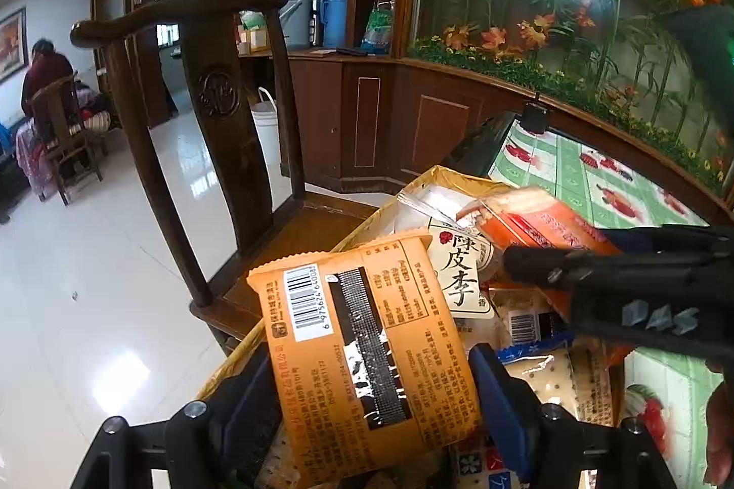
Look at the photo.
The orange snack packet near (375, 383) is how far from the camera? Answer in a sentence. I'd estimate 10cm.
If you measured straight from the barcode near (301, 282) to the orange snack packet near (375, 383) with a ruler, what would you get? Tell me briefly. 5cm
